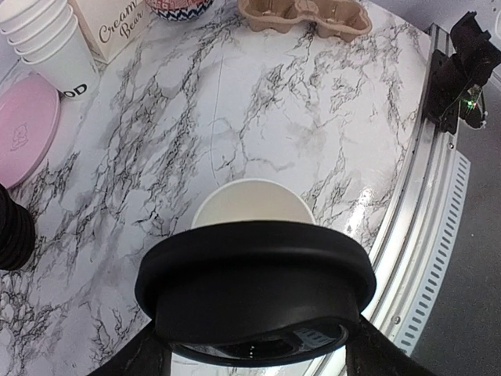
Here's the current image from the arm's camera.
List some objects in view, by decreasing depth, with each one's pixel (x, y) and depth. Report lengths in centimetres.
1. brown cardboard cup holder: [347, 19]; 37.4 cm
2. blue patterned bowl: [193, 11]; 31.9 cm
3. white box: [107, 27]; 28.5 cm
4. white paper cup: [71, 68]; 25.7 cm
5. white paper cup: [250, 199]; 18.5 cm

